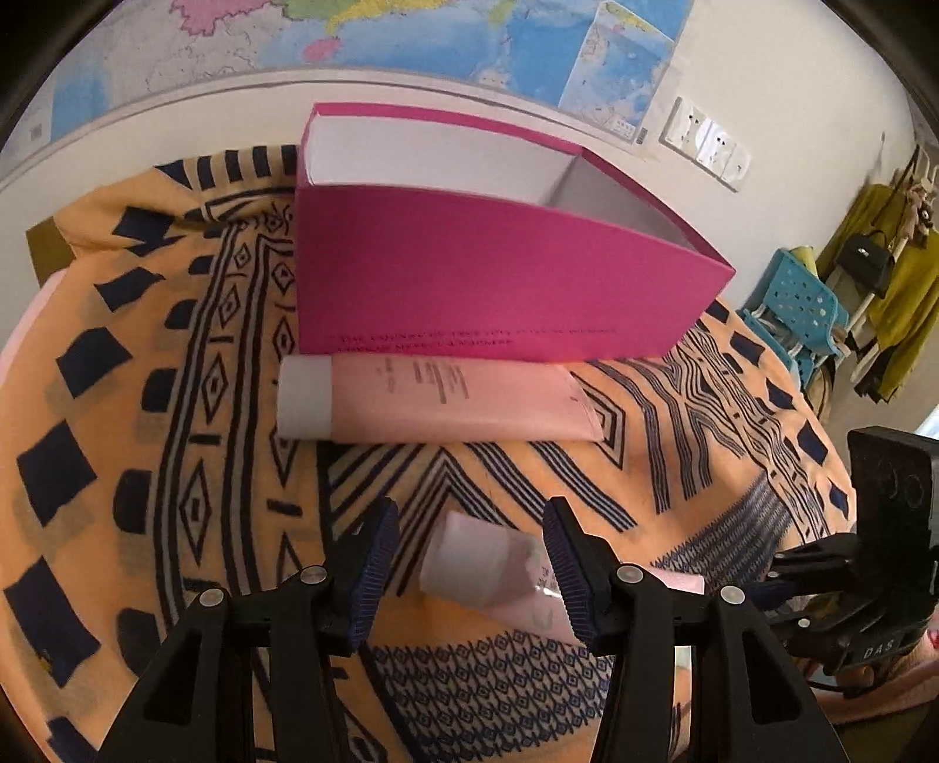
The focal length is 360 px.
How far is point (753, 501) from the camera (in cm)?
20.6
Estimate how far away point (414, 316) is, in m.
0.16
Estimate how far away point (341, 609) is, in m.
0.07
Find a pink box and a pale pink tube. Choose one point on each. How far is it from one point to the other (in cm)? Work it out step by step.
Pink box: pixel (448, 234), depth ≈ 12.7 cm
Pale pink tube: pixel (350, 395), depth ≈ 14.2 cm
Offset across the image ≈ 7.3 cm
Depth offset = 14.2 - 12.7 = 1.5 cm
Straight-line distance = sqrt(offset across the image^2 + depth offset^2) = sqrt(7.3^2 + 1.5^2) = 7.5 cm
